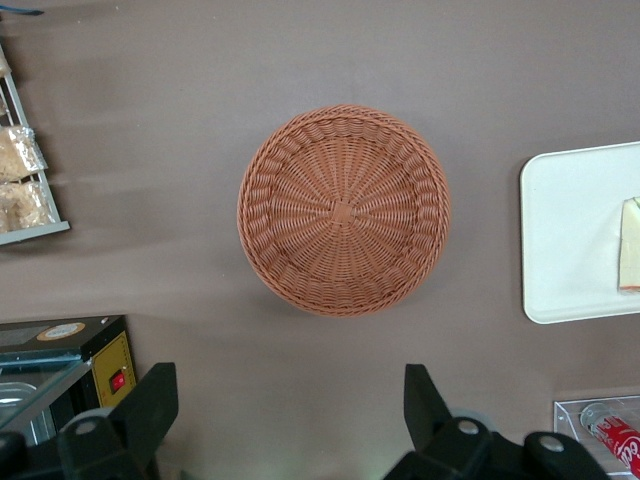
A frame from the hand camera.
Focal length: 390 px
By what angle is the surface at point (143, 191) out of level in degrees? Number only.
0

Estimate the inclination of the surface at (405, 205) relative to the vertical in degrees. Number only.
84

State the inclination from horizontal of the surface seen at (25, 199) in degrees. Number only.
14

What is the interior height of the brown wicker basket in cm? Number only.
4.8

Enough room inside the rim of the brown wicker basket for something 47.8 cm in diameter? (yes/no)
No.

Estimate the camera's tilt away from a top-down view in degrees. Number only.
11

